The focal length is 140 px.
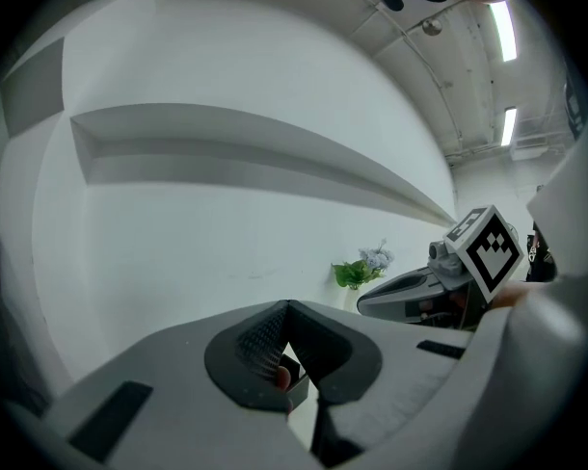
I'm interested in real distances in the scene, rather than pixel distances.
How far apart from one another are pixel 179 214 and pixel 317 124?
0.490 m

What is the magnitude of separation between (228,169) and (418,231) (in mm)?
1586

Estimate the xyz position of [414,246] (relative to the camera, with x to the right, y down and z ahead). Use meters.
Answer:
(1.051, 0.103, 1.079)

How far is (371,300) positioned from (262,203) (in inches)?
16.14

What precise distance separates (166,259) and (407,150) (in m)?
1.339

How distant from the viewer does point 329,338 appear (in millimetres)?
67

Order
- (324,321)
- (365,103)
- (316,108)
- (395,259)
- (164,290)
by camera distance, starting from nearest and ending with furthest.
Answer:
(324,321) < (164,290) < (316,108) < (365,103) < (395,259)

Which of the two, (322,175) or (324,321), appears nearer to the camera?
(324,321)

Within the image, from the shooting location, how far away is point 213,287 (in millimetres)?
394

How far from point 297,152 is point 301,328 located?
54.2cm

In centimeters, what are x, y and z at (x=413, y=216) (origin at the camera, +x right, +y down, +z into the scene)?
(104.0, -15.7, 107.3)

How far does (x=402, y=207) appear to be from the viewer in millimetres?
959

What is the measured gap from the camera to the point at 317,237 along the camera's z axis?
0.572 m

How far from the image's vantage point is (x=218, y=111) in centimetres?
25.7

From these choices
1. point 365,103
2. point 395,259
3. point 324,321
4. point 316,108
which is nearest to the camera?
point 324,321

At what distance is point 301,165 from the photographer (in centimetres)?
53.5

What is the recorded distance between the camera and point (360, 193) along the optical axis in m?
0.704

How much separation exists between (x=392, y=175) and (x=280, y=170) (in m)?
0.568

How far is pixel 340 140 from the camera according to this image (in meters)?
0.419

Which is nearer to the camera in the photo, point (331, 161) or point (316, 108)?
point (316, 108)

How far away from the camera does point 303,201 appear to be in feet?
1.771

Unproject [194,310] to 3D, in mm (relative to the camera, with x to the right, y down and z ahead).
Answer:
(-303, 236, 363)

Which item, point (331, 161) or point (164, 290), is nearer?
point (164, 290)
